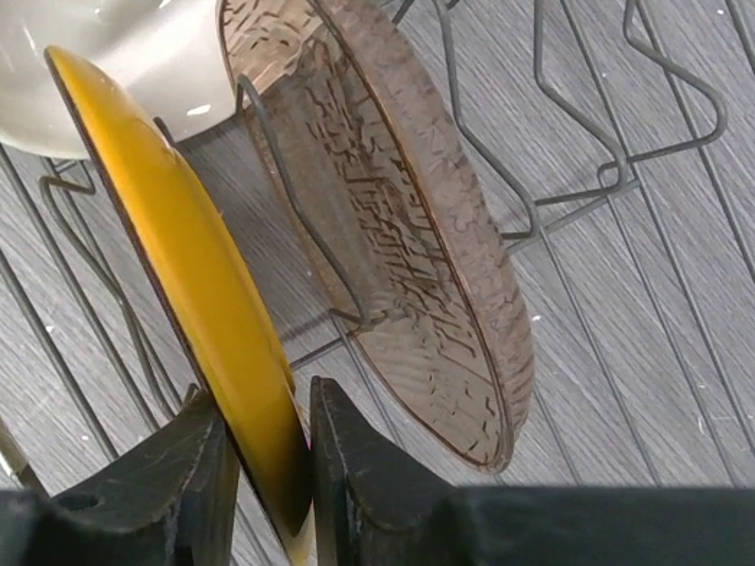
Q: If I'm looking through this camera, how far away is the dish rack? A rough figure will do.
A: About 28 cm from the camera.
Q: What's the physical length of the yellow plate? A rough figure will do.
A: Around 10 cm, longest side.
